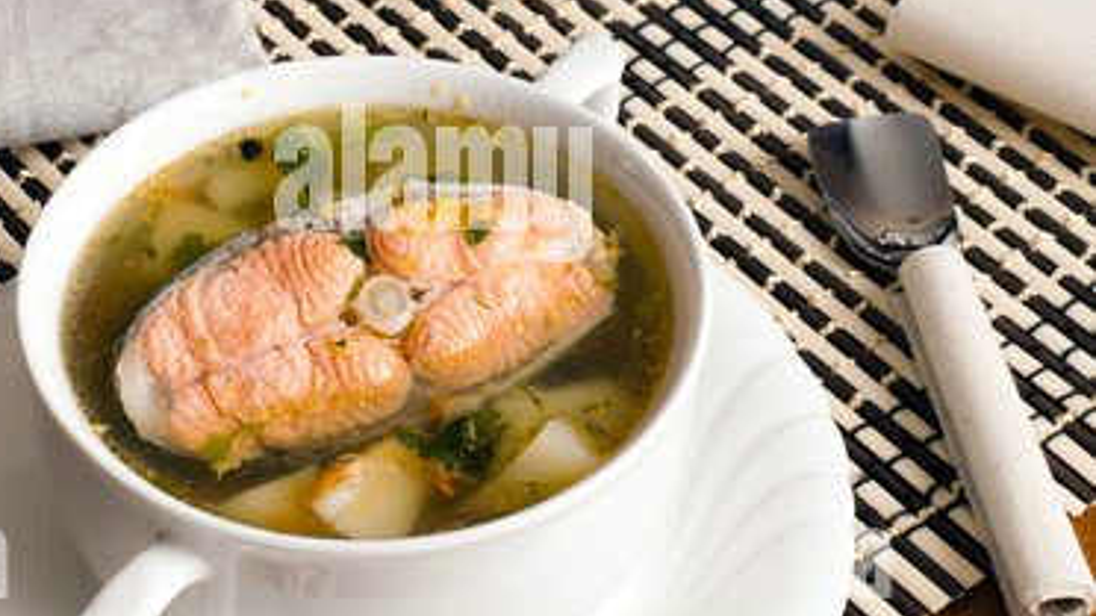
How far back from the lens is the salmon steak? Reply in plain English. Relative to the camera, the salmon steak sits at a depth of 444 millimetres.
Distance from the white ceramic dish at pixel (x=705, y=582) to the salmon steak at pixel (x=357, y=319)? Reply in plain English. The distance of the salmon steak at pixel (x=357, y=319) from the white ceramic dish at pixel (x=705, y=582) is about 75 millimetres.
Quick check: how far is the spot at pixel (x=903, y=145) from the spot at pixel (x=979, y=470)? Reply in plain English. The spot at pixel (x=903, y=145) and the spot at pixel (x=979, y=470) are 88 millimetres apart.
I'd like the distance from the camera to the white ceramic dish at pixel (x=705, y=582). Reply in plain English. Along the camera's viewing axis, the white ceramic dish at pixel (x=705, y=582) is 443 millimetres out.
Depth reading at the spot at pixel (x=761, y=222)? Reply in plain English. Seen from the camera, the spot at pixel (x=761, y=222) lies at a depth of 549 millimetres.
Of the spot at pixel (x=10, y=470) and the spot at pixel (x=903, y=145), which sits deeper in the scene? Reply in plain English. Comparing the spot at pixel (x=10, y=470) with the spot at pixel (x=903, y=145), the object at greater depth is the spot at pixel (x=903, y=145).
